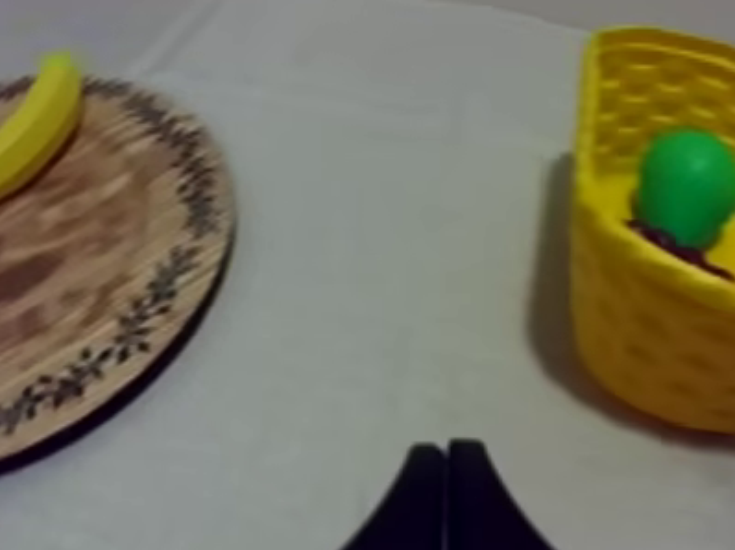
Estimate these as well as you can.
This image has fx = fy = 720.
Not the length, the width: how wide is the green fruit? 57 millimetres
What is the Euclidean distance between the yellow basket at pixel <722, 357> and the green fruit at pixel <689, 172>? 143 millimetres
